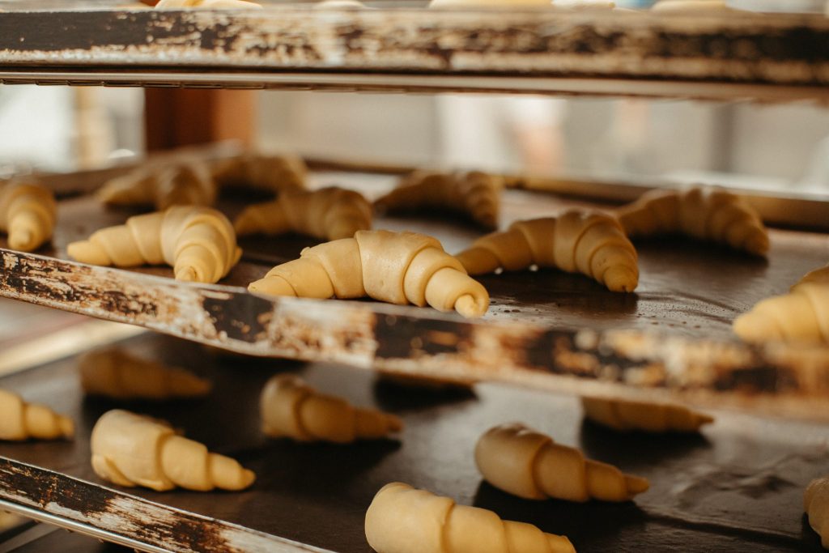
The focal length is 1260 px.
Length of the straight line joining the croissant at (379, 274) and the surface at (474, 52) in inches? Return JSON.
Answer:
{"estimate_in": 6.2}
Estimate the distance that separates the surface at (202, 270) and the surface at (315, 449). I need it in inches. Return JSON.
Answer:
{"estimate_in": 8.3}
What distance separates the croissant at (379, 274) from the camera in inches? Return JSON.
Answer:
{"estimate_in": 28.7}
